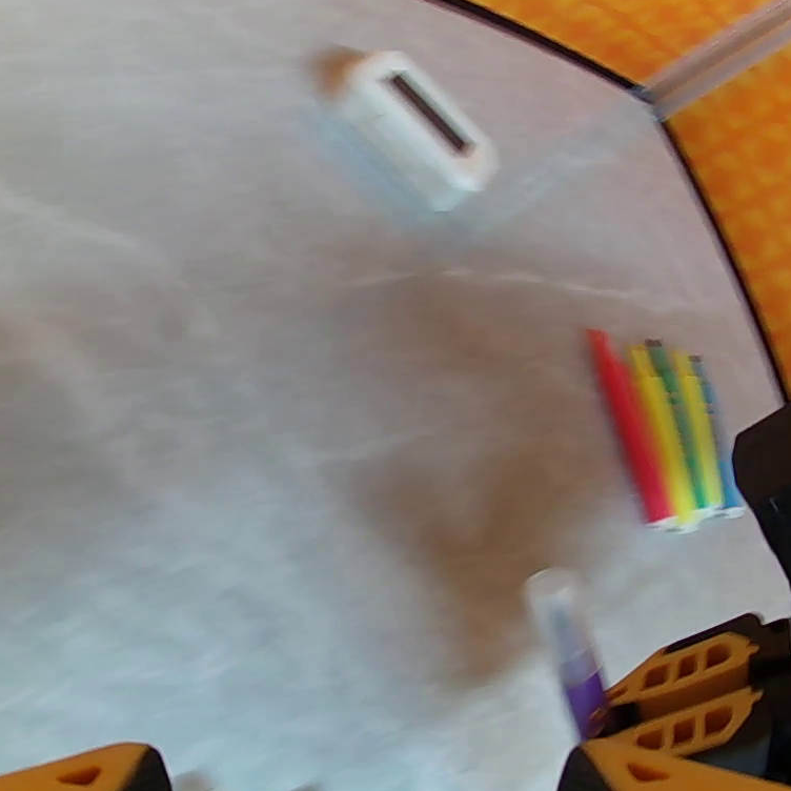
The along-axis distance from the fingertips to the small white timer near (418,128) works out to 29 cm.
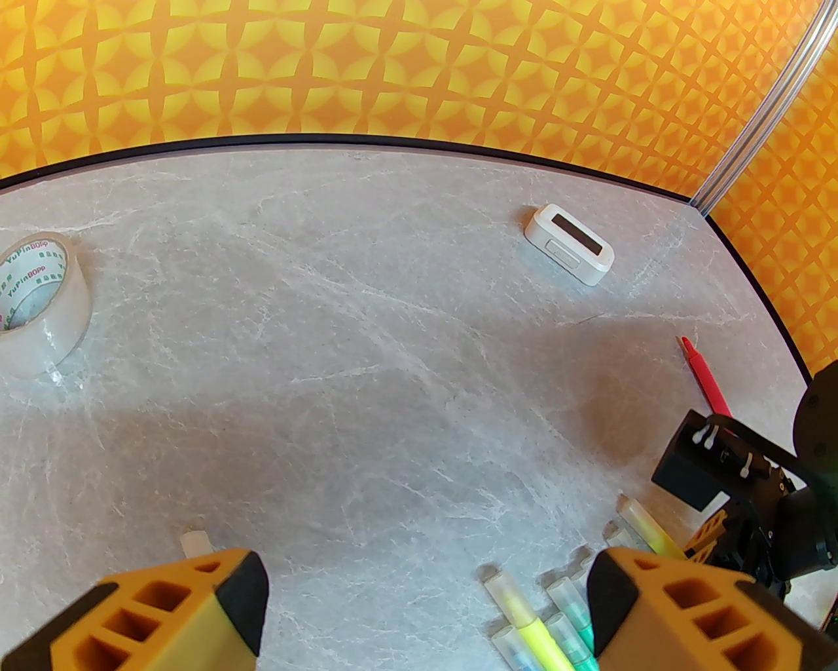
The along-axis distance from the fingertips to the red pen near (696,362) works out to 26 cm.
